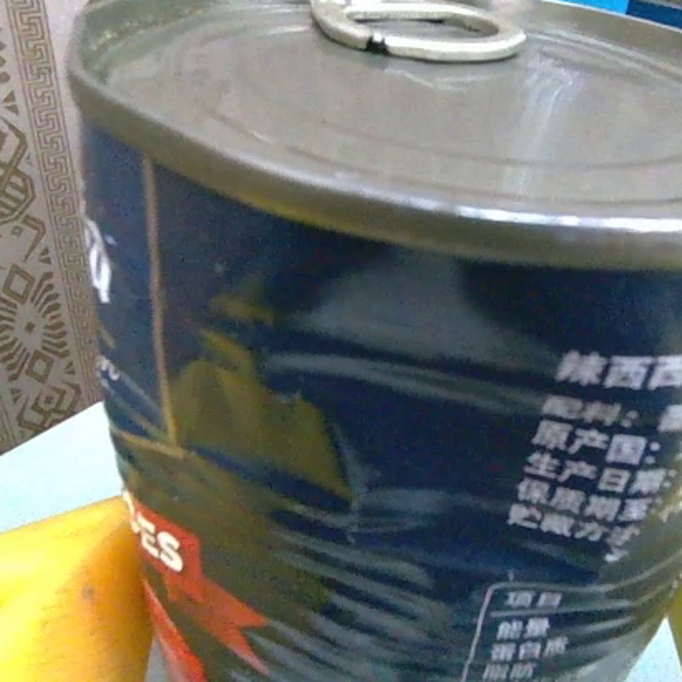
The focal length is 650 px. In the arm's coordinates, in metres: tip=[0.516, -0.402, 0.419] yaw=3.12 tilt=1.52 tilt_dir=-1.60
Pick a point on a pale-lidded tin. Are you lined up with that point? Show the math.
Pale-lidded tin: pixel (465, 271)
Going straight down, the gripper lands at: (411, 521)
Gap right in the picture ≈ -0.002 m
Gap up in the picture ≈ -0.030 m (measured in the arm's xy plane; from this camera angle, the point appears above the landing spot)
Picture right, in the arm's axes = (cos(yaw), sin(yaw)) = (cos(3.12), sin(3.12)) = (-1.000, 0.022)
Picture up, in the arm's axes = (-sin(yaw), cos(yaw)) = (-0.022, -1.000)
Move = gap right × picture right + gap up × picture up = -0.002 × (-1.000, 0.022) + (-0.030) × (-0.022, -1.000) = (0.003, 0.030) m
Goal = tip + move = (0.516, -0.402) + (0.003, 0.030) = (0.519, -0.372) m
Length of the move = √(0.003² + 0.030²) = 0.030 m
Lined up (within 0.02 m)? 0.030 ≥ 0.02, so no
